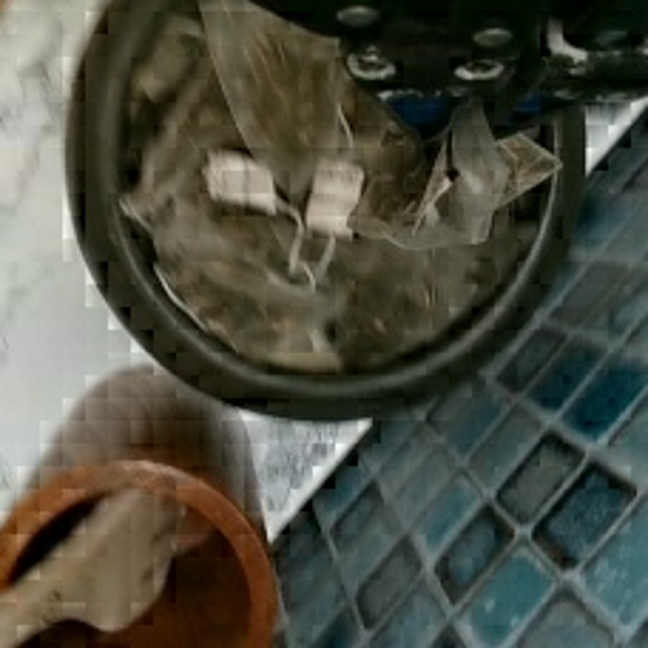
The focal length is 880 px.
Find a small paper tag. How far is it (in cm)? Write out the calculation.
Position in the image: (339, 180)
Opposite edges: (327, 230), (343, 164)
Apparent size = √((343 - 327)² + (230 - 164)²) = 68 px
True size ≈ 1.9 cm
Distance from the camera = focal length · true size / apparent size = 880 · 1.9 / 68 = 24.6 cm
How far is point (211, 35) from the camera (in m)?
0.245
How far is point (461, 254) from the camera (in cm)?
26.0
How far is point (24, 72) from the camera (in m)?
0.380
